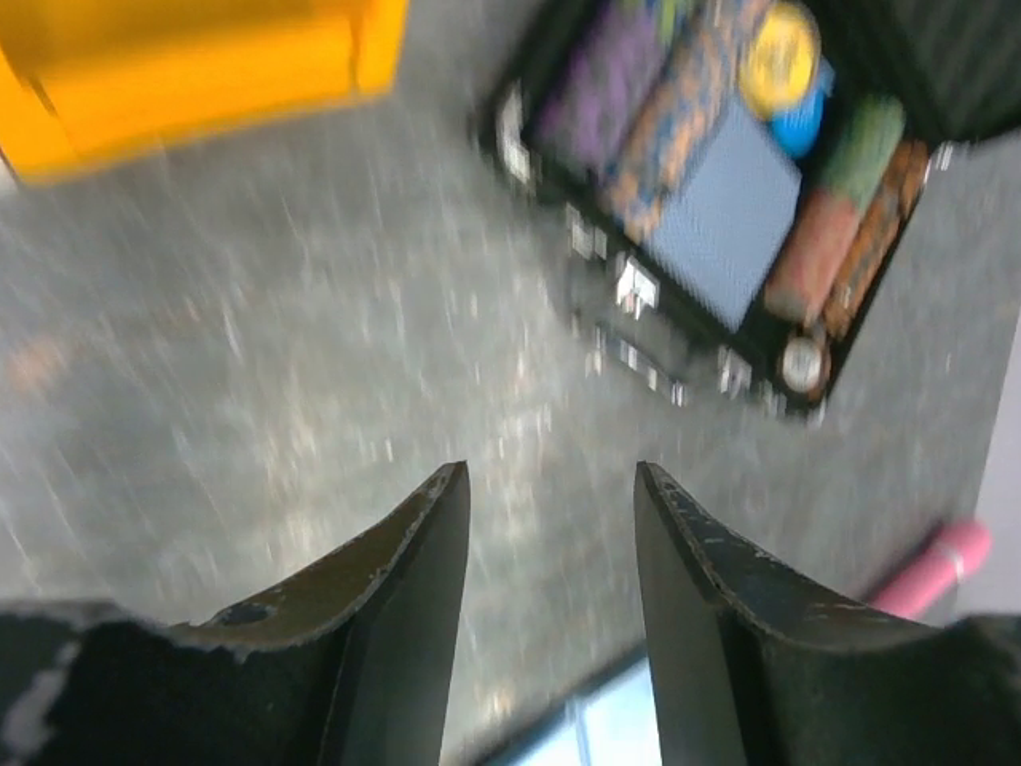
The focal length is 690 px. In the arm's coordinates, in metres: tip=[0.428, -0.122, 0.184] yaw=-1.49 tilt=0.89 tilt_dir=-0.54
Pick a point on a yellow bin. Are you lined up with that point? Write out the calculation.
Yellow bin: pixel (99, 78)
Where the gripper would land if lowered vertically: (310, 366)
Offset right in the image ≈ -0.067 m
Offset up in the image ≈ 0.093 m
Image right, in the arm's axes = (cos(yaw), sin(yaw)) = (cos(-1.49), sin(-1.49)) = (0.081, -0.997)
Image up, in the arm's axes = (-sin(yaw), cos(yaw)) = (0.997, 0.081)
Move = offset right * image right + offset up * image up = -0.067 * (0.081, -0.997) + 0.093 * (0.997, 0.081) = (0.087, 0.074) m
Target = tip + move = (0.428, -0.122) + (0.087, 0.074) = (0.515, -0.048) m
Distance to move = sqrt(0.087^2 + 0.074^2) = 0.114 m
Lined up (within 0.02 m)? 0.114 >= 0.02, so no
